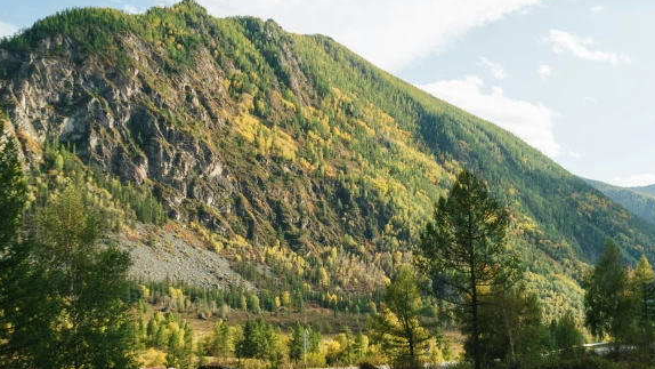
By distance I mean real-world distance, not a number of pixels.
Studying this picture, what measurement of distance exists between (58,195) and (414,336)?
3360 cm

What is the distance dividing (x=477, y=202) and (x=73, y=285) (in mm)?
24486

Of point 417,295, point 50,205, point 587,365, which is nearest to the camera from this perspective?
point 587,365

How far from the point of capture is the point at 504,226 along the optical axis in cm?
2460

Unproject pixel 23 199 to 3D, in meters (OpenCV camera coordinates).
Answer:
(-10.68, 0.54, 16.44)

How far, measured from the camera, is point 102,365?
26055 millimetres

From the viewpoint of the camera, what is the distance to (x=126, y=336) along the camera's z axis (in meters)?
27.7

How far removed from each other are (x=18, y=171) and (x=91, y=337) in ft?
45.8

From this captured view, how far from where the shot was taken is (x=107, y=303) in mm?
27723

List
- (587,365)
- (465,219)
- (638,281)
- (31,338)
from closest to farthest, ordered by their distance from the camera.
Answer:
(31,338)
(587,365)
(465,219)
(638,281)

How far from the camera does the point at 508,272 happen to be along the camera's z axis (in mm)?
26011

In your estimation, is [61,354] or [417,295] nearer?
[61,354]

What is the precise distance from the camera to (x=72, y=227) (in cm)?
2837

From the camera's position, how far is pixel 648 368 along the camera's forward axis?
1904cm

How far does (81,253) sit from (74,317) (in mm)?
3868

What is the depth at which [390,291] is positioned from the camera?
4302cm

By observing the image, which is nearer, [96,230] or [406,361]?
[96,230]

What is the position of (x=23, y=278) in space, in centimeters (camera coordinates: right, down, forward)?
(-1065, 331, 1636)

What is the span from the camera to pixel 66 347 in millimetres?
24680

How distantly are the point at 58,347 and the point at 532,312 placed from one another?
38.4m

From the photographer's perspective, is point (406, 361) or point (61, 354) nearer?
point (61, 354)

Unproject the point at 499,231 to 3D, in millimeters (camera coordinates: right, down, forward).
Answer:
(9766, 2659, 24719)

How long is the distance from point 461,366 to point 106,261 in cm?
2533
